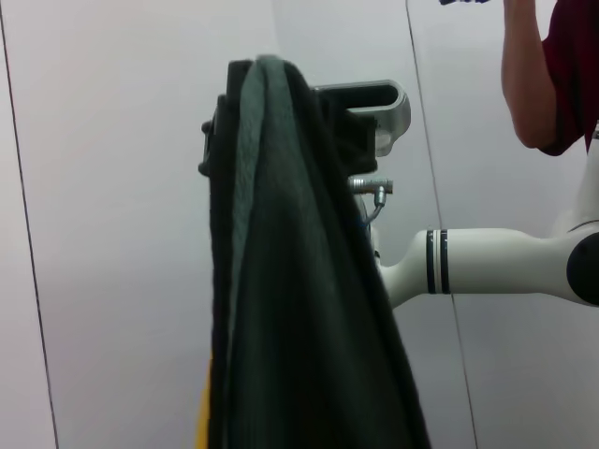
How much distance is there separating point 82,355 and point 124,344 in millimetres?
50

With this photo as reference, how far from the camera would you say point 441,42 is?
1.191 metres

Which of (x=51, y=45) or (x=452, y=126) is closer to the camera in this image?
(x=51, y=45)

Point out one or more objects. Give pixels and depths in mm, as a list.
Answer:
- pale wall (113,235): 743 mm

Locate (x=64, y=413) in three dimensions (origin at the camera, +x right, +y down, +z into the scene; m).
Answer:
(-0.283, 0.232, 0.712)

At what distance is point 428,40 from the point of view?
1185 mm

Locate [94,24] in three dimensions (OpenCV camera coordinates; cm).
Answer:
(-26.7, -27.2, 77.2)

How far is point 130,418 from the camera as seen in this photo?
0.728m

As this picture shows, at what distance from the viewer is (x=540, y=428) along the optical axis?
1163 mm

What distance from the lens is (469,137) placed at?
46.87 inches

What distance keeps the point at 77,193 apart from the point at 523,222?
34.90 inches

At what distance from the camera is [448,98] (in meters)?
1.187

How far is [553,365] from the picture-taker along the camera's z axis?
117.8 centimetres

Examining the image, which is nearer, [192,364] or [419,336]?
[192,364]

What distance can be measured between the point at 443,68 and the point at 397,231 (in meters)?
0.359

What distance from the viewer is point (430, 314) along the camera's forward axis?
3.745ft

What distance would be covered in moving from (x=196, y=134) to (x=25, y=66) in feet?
0.761

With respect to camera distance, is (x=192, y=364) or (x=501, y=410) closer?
(x=192, y=364)
